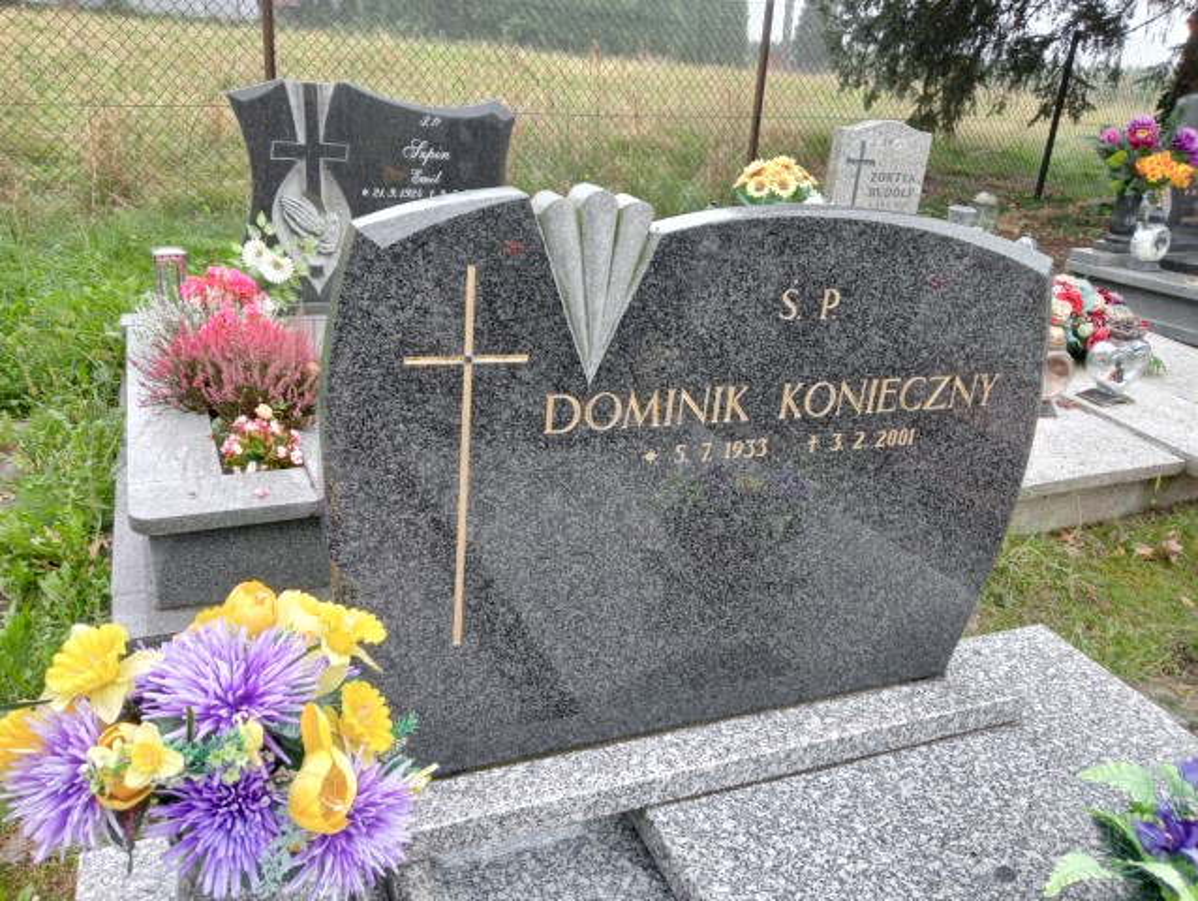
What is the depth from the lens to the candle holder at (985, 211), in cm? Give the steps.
Edges: (986, 191), (986, 231)
Real span parallel to the image plane ≈ 17.6 cm
Apparent span = 231 − 191 = 40 px
Focal length ≈ 970 px
Depth = focal length × real span ÷ apparent span = 970 × 17.6 ÷ 40 = 426.8 cm
